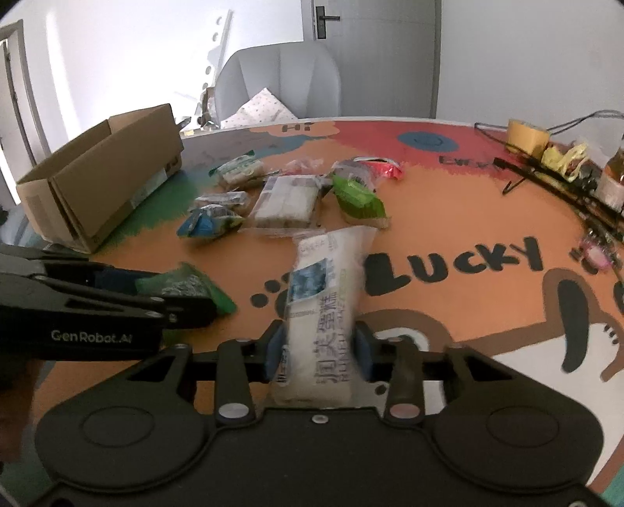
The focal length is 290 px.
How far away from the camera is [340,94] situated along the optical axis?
0.884m

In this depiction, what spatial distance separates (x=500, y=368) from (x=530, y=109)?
1149 mm

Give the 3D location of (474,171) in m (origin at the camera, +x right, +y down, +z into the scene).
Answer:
(0.198, -0.110, 0.325)

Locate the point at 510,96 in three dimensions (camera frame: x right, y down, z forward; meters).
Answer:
(0.771, -0.652, 0.858)

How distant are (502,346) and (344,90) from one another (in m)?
1.913

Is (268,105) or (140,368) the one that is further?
(268,105)

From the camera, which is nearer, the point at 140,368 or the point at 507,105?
the point at 140,368

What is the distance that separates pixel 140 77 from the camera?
4.932ft

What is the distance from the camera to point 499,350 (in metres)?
0.151

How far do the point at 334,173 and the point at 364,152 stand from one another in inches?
4.62

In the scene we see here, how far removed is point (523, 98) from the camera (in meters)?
0.774

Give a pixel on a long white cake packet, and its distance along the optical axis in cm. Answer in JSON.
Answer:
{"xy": [324, 308], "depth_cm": 13.4}

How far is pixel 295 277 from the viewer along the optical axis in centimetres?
15.7

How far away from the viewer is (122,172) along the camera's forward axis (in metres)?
0.259

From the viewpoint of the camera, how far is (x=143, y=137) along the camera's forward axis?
0.920 feet

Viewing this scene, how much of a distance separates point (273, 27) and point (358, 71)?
2.050 feet

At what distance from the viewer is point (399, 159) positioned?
35.0 centimetres

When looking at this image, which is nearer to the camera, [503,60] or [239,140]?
[239,140]
